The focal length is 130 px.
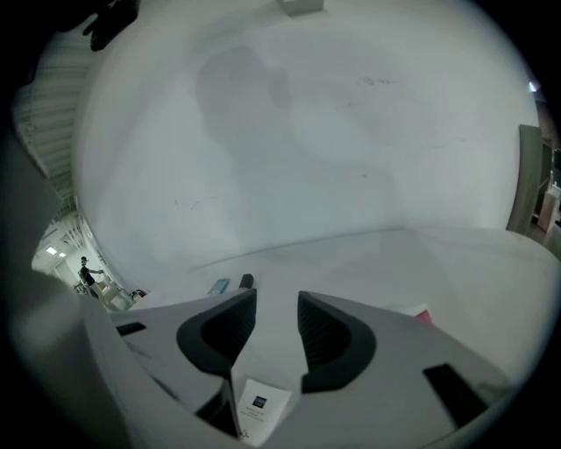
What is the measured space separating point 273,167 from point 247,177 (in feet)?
0.20

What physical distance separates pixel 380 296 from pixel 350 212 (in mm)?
174

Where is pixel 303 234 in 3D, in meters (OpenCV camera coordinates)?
(0.057, 0.025, 0.306)

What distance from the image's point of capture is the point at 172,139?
255 mm

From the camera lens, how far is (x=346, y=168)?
0.753 feet

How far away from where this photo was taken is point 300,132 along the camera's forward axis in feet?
0.71

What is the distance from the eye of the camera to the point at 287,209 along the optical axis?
28.9 centimetres

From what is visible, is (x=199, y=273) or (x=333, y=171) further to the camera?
(x=199, y=273)

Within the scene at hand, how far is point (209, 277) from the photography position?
1.015 feet

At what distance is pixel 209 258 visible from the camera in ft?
1.30

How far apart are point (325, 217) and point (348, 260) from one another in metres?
0.10

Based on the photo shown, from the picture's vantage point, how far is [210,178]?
289 millimetres

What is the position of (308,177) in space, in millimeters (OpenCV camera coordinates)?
(57, -93, 252)

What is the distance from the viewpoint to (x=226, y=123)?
22.7 cm

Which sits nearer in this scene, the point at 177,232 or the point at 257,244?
the point at 257,244

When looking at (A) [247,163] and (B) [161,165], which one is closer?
(A) [247,163]
